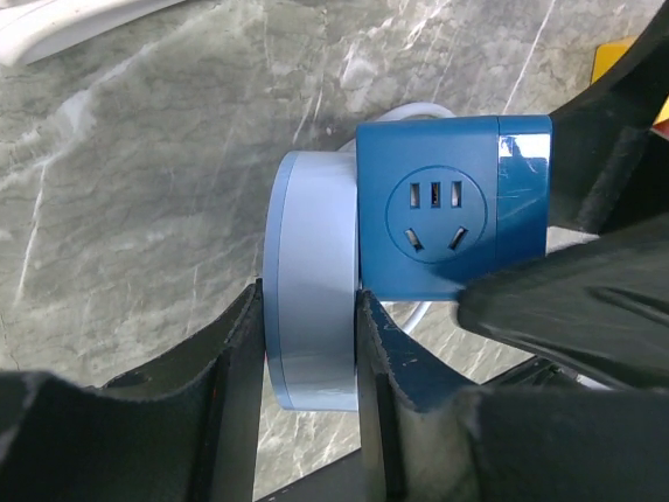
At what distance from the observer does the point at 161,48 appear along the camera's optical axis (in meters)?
0.183

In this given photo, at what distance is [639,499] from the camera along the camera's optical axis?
0.029 metres

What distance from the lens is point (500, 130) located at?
5.29 inches

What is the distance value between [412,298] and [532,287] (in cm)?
4.2

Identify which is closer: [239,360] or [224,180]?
[239,360]

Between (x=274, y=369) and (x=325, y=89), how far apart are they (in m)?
0.154

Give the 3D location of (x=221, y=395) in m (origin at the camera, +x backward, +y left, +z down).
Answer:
(-0.079, 0.019, 0.025)

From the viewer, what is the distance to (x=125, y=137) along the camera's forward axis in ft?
0.614

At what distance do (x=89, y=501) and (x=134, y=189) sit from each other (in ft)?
0.566

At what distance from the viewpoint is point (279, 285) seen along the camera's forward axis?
0.135 metres

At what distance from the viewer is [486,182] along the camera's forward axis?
13.8cm

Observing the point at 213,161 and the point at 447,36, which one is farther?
the point at 447,36

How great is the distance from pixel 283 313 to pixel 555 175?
0.134m

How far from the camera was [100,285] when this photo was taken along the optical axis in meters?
0.203

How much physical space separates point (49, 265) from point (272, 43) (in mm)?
138

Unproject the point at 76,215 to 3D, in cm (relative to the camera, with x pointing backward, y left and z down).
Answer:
(-18.7, 10.6, -1.5)

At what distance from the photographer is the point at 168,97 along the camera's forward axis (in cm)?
19.1

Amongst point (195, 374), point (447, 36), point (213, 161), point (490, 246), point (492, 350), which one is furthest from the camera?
point (492, 350)

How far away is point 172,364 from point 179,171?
14.0cm

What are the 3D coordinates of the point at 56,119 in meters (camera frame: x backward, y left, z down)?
(-0.170, 0.105, -0.050)

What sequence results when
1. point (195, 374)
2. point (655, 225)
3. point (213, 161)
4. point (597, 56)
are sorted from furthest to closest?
point (597, 56) > point (213, 161) > point (655, 225) > point (195, 374)

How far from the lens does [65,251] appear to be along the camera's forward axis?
0.621 feet
